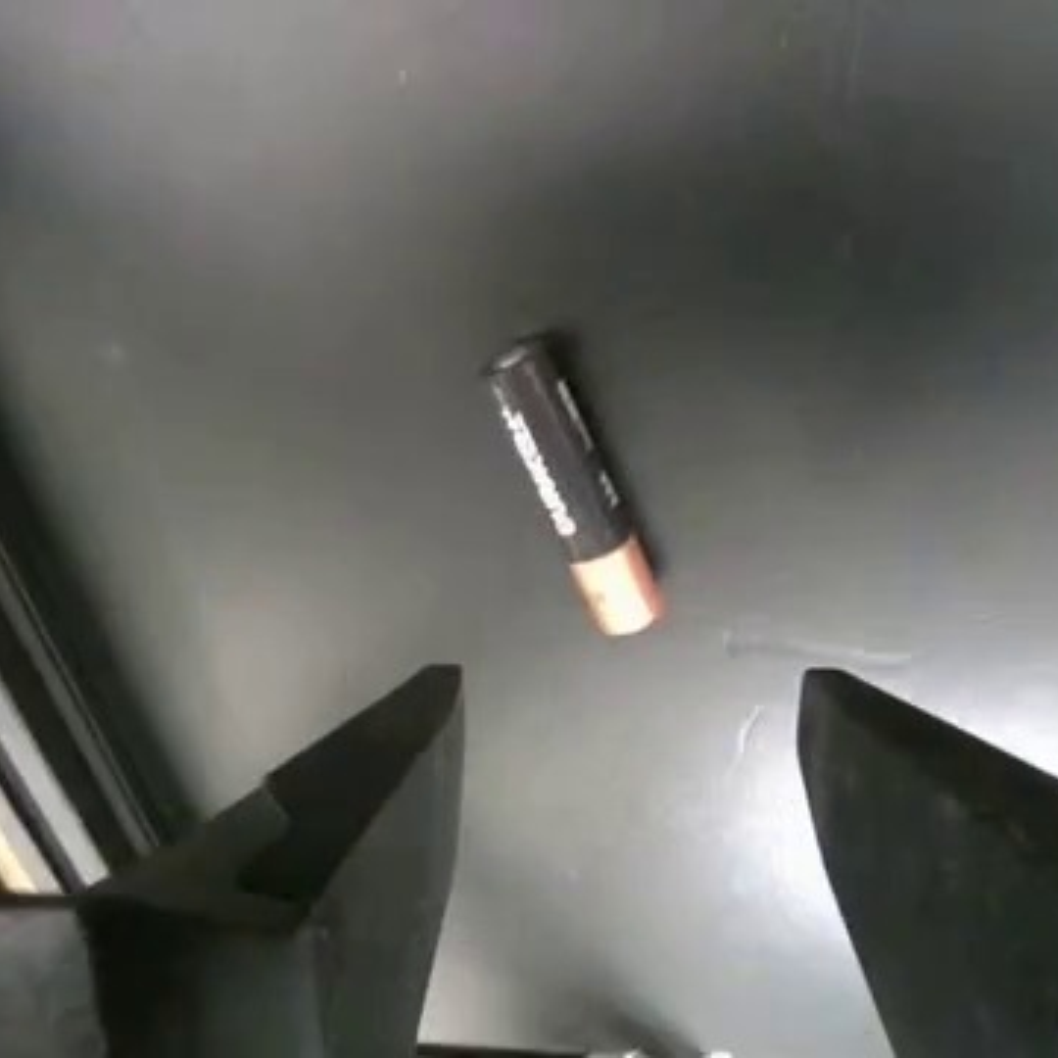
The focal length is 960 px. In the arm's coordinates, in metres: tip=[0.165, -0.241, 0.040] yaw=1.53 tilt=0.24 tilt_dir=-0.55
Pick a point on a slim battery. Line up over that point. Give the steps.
Slim battery: pixel (539, 409)
Spot straight below the gripper: (644, 504)
Error right in the picture ≈ -0.016 m
Error up in the picture ≈ 0.016 m
Picture right, in the arm's axes = (cos(yaw), sin(yaw)) = (cos(1.53), sin(1.53)) = (0.041, 0.999)
Picture up, in the arm's axes = (-sin(yaw), cos(yaw)) = (-0.999, 0.041)
Move = error right × picture right + error up × picture up = -0.016 × (0.041, 0.999) + 0.016 × (-0.999, 0.041) = (-0.017, -0.015) m
New position = tip + move = (0.165, -0.241) + (-0.017, -0.015) = (0.148, -0.256) m
Distance to move = √((-0.017)² + (-0.015)²) = 0.023 m
Lined up to begin with (within 0.02 m)? 0.023 ≥ 0.02, so no
